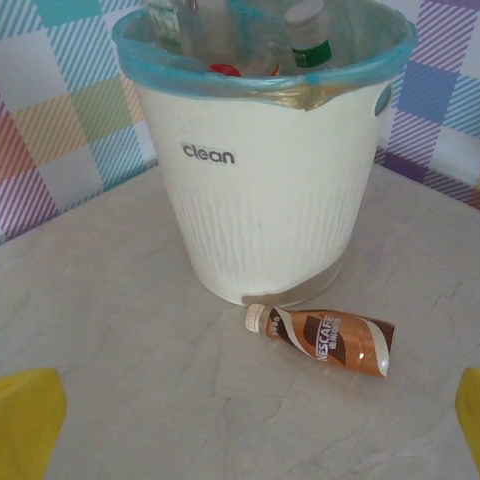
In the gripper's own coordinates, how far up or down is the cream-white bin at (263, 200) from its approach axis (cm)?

down 5.0 centimeters

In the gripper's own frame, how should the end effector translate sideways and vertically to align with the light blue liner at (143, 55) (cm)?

left 8.7 centimeters and up 6.9 centimeters

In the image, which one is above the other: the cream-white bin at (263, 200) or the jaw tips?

the cream-white bin at (263, 200)

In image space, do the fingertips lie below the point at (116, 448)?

no

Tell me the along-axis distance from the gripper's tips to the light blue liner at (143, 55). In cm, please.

~26.3 centimeters

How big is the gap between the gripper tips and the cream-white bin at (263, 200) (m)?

~0.272 meters

